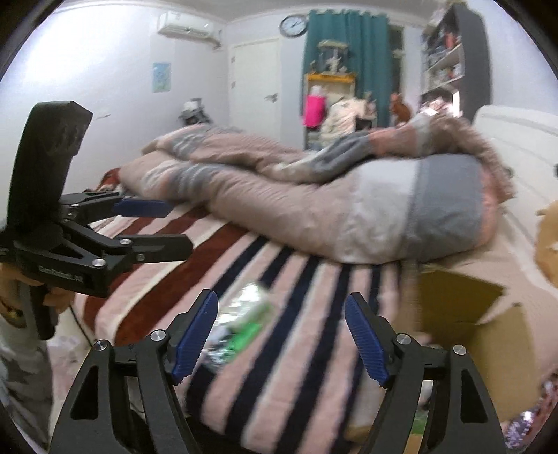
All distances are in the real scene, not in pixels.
How far is the spot at x=249, y=296 away from the spot at x=103, y=165?
91.8in.
Can you tell how far the spot at x=306, y=321 is from the camera?
13.0in.
I need the depth offset of the spot at x=103, y=165 relative to the spot at x=308, y=325, please.
49.6in.
Distance of the spot at x=308, y=325 relative to the spot at x=456, y=228?
14.3in.
